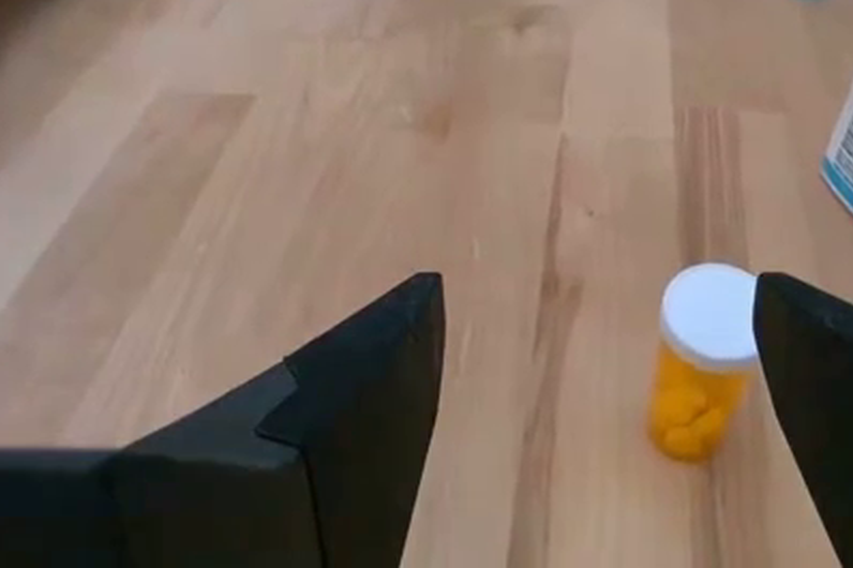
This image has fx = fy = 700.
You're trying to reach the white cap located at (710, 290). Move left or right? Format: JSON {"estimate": "right"}
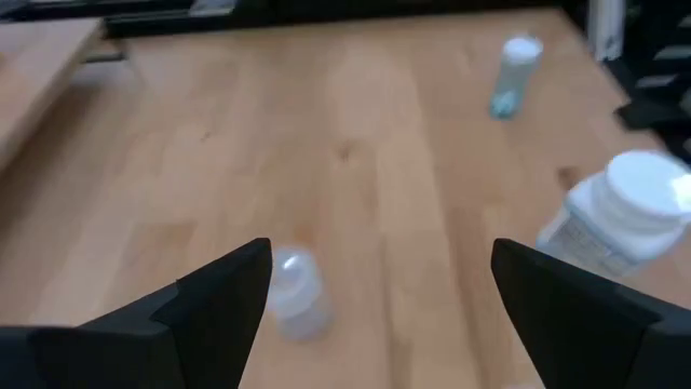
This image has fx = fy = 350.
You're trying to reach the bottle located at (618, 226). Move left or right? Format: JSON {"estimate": "right"}
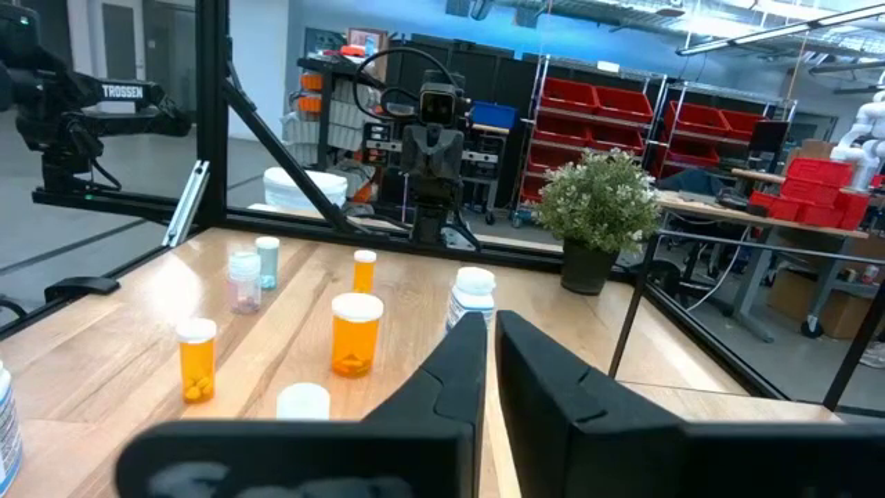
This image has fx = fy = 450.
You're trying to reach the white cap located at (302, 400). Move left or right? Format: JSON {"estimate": "left"}
